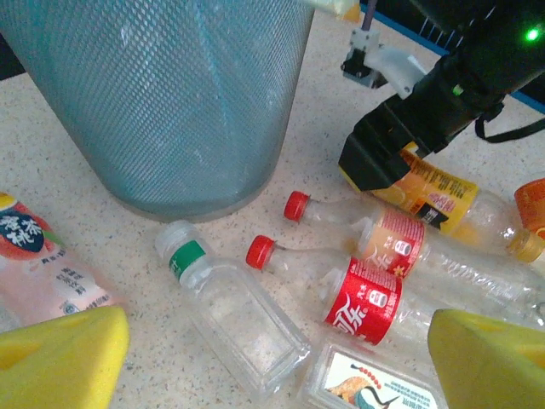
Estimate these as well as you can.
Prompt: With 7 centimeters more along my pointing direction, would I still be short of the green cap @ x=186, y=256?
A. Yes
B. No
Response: A

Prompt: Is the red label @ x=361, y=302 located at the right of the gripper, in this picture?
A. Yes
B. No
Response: A

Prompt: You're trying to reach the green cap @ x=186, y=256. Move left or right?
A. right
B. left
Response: B

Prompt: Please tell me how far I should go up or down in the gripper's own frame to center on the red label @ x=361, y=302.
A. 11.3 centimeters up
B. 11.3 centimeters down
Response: B

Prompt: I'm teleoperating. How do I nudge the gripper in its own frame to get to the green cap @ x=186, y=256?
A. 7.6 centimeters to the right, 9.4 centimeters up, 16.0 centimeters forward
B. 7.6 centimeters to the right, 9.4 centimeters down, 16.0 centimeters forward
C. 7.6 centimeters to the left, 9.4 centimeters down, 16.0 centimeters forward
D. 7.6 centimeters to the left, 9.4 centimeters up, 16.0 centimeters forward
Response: C

